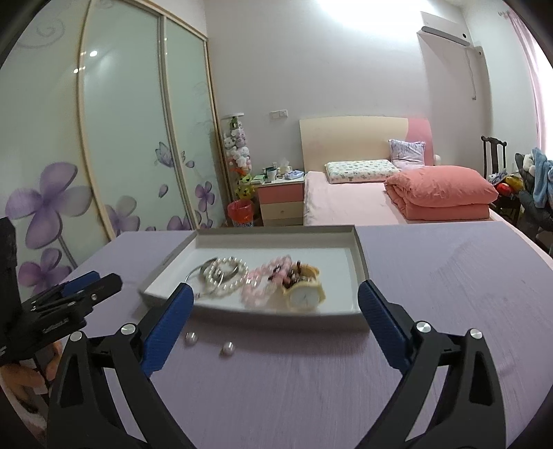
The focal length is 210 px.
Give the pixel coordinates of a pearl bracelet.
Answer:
(225, 273)

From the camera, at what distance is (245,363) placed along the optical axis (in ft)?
0.622

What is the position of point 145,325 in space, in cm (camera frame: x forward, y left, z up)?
(7.0, 5.5, -4.3)

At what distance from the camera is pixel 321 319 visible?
203 millimetres

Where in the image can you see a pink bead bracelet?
[263, 280]

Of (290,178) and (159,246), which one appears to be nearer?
(159,246)

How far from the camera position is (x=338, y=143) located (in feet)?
6.529

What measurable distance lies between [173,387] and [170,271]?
22.4 cm

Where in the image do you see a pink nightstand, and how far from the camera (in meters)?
[280, 200], 2.051 meters

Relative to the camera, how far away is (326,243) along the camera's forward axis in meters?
0.381

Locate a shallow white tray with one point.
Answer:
(359, 256)

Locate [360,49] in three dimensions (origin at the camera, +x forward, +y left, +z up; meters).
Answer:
(1.551, -0.888, 1.843)

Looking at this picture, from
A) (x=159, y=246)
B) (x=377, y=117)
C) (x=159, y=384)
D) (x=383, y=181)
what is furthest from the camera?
(x=377, y=117)

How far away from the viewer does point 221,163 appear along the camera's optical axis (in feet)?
7.379

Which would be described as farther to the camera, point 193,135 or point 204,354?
point 193,135

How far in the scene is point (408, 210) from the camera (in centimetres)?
104.5

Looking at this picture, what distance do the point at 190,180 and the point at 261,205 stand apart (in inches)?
29.20

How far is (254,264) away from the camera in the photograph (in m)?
0.359

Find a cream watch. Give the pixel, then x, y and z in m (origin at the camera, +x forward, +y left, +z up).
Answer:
[306, 294], at (0.237, -0.035, -0.081)

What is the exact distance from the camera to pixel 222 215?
7.484 ft

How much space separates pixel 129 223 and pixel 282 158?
1654 millimetres

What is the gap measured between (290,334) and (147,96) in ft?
5.223
